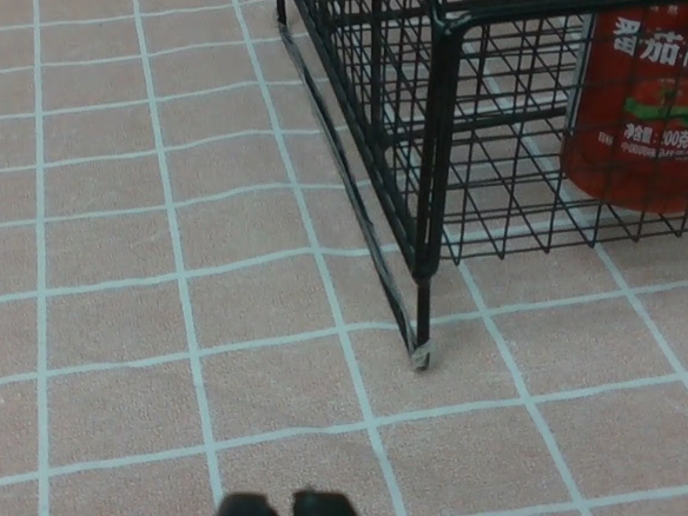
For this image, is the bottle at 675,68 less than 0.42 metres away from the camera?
Yes
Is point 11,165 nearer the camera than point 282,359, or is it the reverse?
point 282,359
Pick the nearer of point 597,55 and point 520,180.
point 597,55
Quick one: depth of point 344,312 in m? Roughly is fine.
0.35
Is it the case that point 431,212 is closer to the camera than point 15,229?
Yes
